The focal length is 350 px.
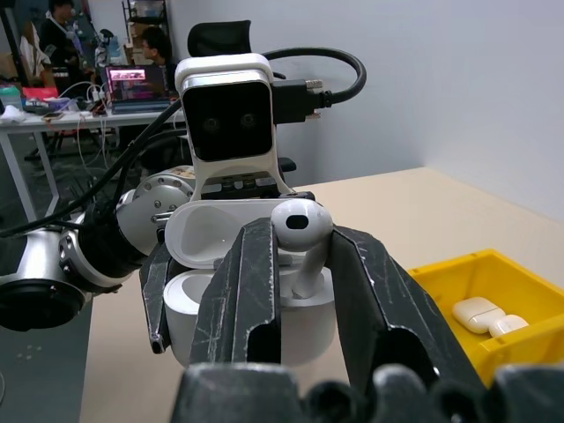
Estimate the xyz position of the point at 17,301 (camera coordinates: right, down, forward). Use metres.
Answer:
(-0.193, 0.068, 0.255)

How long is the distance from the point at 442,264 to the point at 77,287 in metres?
0.357

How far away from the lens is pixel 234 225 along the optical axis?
145mm

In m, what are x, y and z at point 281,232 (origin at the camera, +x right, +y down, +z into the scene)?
(0.001, 0.006, 0.094)

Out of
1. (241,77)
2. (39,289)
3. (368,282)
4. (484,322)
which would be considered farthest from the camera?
(484,322)

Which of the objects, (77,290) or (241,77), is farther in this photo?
(77,290)

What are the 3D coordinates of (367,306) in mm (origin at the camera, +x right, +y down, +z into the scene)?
(17, 18, 65)

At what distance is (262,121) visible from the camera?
164 millimetres

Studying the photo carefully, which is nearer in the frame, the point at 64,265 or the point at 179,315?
the point at 179,315

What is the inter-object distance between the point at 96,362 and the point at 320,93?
346 mm

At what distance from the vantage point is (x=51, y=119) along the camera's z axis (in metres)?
1.426

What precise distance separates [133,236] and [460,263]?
336 mm

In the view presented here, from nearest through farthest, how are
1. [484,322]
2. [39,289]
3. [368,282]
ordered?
[368,282]
[39,289]
[484,322]

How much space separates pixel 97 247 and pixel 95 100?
5.239 ft

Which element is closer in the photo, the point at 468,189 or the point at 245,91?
the point at 245,91

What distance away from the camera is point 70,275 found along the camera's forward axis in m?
0.271

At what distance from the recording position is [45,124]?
1394 millimetres

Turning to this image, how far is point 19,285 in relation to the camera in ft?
0.837

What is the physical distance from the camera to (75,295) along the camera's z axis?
278 mm

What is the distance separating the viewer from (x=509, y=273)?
376 mm

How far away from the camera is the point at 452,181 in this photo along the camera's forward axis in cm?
81.1

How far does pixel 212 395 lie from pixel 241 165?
14.3 centimetres

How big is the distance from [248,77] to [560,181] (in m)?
0.695
